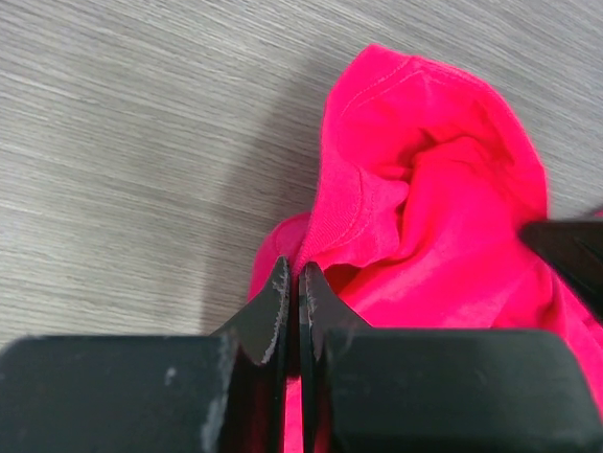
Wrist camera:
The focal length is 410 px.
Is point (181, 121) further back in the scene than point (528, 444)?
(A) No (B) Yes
(B)

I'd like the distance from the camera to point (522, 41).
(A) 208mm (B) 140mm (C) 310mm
(C)

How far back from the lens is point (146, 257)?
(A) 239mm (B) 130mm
(A)

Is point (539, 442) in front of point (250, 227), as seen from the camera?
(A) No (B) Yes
(B)

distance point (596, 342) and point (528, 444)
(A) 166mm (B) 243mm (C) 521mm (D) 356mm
(D)

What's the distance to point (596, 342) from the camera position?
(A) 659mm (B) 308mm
(B)

